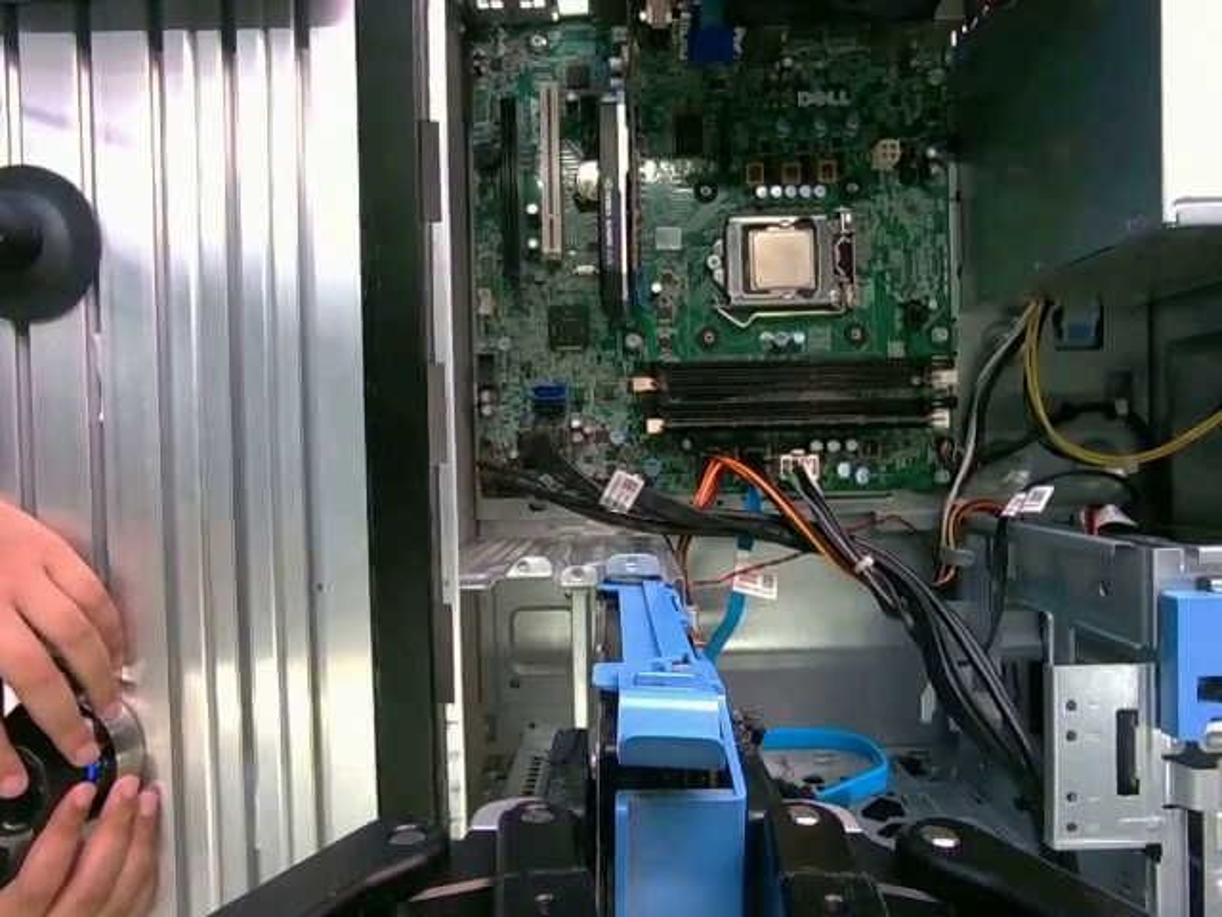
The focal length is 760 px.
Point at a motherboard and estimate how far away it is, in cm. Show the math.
Pixel: (711, 256)
Edge pixels: (474, 255), (949, 255)
Size in the image = 949 - 474 = 475 px
True size ≈ 24.2 cm
Depth = focal length · true size / size in the image = 760 · 24.2 / 475 = 38.7 cm
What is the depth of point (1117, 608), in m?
0.260
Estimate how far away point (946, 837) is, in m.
0.108
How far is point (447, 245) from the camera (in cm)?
23.9
